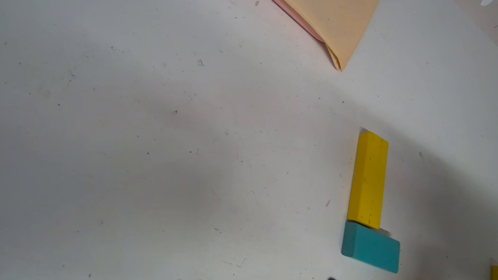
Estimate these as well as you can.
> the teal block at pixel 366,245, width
I'd say 2.9 centimeters.
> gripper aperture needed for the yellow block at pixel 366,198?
Close to 3.3 centimeters.
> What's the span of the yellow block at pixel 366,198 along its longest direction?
Around 9.1 centimeters long.
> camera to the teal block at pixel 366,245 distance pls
About 22.2 centimeters from the camera.
